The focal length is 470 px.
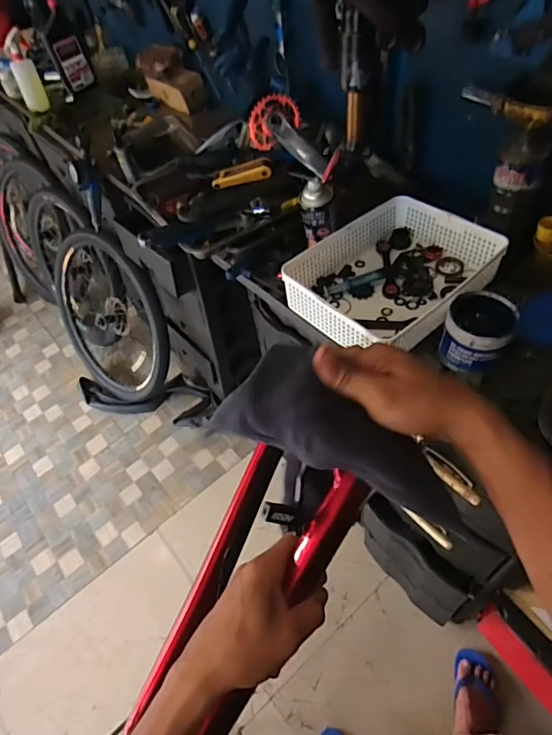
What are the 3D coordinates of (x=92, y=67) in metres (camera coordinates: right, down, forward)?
(-0.640, -1.046, 1.647)

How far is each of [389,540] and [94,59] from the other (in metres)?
1.820

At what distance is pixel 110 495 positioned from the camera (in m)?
1.668

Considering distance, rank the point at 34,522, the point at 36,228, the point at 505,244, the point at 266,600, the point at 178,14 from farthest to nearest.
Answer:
the point at 36,228 > the point at 34,522 > the point at 178,14 > the point at 505,244 > the point at 266,600

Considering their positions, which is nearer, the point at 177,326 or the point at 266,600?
the point at 266,600

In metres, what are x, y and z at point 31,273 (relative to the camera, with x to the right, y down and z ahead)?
(-1.249, -0.479, 2.421)

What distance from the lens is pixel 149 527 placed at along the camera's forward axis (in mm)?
1578

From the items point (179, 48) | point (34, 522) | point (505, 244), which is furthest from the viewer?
point (34, 522)

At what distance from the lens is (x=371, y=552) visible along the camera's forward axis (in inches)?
55.32

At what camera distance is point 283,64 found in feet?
3.577

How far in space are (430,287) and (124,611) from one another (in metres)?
1.293

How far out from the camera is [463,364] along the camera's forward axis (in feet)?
2.424

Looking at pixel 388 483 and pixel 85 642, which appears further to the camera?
pixel 85 642

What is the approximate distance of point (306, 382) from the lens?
0.371 metres

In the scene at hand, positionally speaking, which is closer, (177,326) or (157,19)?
(157,19)

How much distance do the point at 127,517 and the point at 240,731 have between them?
711mm

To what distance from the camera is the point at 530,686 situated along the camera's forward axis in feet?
3.568

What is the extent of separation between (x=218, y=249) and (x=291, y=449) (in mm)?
669

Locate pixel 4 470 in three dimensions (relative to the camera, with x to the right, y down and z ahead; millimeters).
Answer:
(-1031, 393, 1798)

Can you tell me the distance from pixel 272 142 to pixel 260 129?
0.036m

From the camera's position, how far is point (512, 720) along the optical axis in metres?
1.131

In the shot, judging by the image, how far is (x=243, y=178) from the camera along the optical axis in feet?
3.290

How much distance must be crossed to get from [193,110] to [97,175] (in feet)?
1.215
